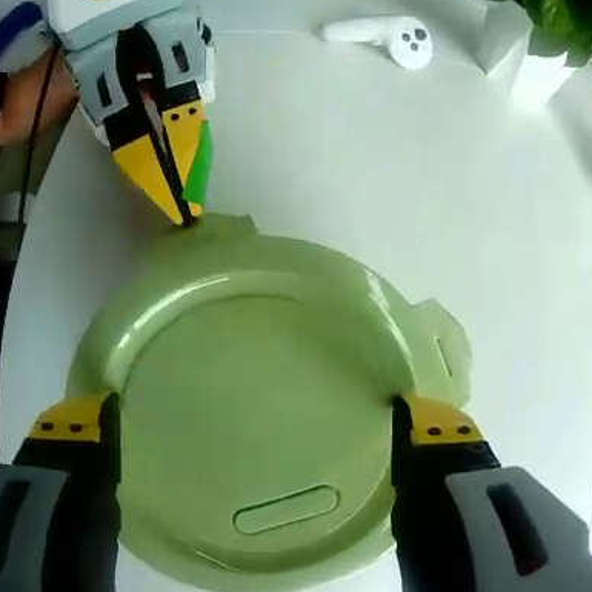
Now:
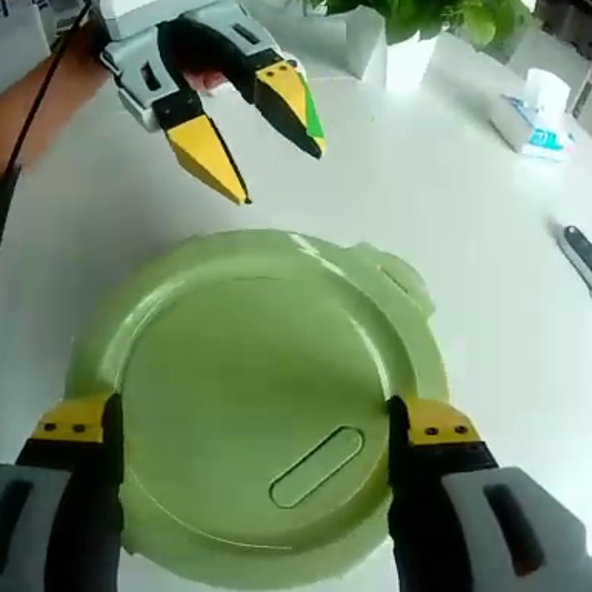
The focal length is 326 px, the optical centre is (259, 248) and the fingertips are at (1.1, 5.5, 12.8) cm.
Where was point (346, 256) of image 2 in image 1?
[407, 312]
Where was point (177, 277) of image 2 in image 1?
[197, 283]
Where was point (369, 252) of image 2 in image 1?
[435, 317]
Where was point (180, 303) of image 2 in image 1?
[196, 311]
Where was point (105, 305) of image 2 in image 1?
[119, 300]
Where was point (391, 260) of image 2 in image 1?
[449, 330]
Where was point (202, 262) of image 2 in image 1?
[225, 270]
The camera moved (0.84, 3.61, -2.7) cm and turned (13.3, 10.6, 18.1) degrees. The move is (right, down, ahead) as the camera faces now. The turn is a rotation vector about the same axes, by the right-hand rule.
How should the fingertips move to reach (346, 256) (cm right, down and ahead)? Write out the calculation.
In image 1: (407, 312)
Lens distortion: large, but it has little effect on this depth
Without the rotation = (407, 312) rotated by (-13.3, -10.6, -18.1) degrees = (370, 346)
Disparity in y = 346 − 256 = 90 px
Pixels from centre = 346 − 248 = 98 px
Depth = (focal length × move down − pixels from centre × move ahead) / disparity = (326 × 3.61 − 98 × (-2.7)) / 90 = (1176.86 − (-264.6)) / 90 = 1441.46 / 90 = 16.0 cm
Right of the camera = (x − centre x) × depth / focal length = (346 − 259) × 16.0 / 326 = 4.3 cm
Down from the camera = (y − centre y) × depth / focal length = (256 − 248) × 16.0 / 326 = 0.4 cm
From the fingertips = (right, down, depth) − fingertips = (4.3, 0.4, 16.0) − (1.1, 5.5, 12.8) = (3.2, -5.1, 3.2) cm
Would the fingertips close on that exact spot? no
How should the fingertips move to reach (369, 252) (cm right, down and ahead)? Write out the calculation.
In image 1: (435, 317)
Lens distortion: large, but it has little effect on this depth
Without the rotation = (435, 317) rotated by (-13.3, -10.6, -18.1) degrees = (395, 341)
Disparity in y = 341 − 252 = 89 px
Pixels from centre = 341 − 248 = 93 px
Depth = (focal length × move down − pixels from centre × move ahead) / disparity = (326 × 3.61 − 93 × (-2.7)) / 89 = (1176.86 − (-251.1)) / 89 = 1427.96 / 89 = 16.0 cm
Right of the camera ≈ 5.7 cm
Down from the camera ≈ 0.2 cm
From the fingertips = (right, down, depth) − fingertips = (5.7, 0.2, 16.0) − (1.1, 5.5, 12.8) = (4.6, -5.3, 3.2) cm
Would the fingertips close on that exact spot? no
